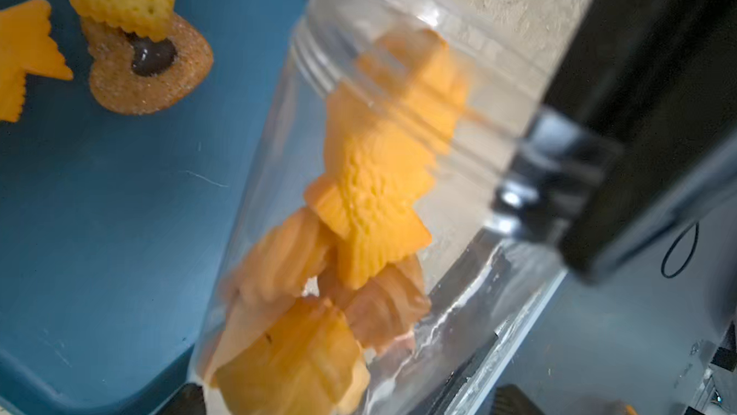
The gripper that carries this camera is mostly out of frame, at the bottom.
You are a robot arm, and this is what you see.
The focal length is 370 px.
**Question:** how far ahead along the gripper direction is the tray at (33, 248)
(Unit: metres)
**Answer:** 0.071 m

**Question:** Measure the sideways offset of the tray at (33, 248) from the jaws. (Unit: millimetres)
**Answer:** 138 mm left

